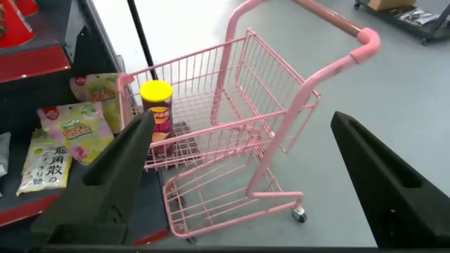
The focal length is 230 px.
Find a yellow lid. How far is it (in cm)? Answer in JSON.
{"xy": [157, 90], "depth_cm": 49.5}
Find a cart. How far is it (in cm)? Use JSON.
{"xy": [209, 186], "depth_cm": 120.0}
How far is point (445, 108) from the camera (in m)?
1.63
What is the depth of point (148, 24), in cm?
242.9
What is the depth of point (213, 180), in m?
1.21
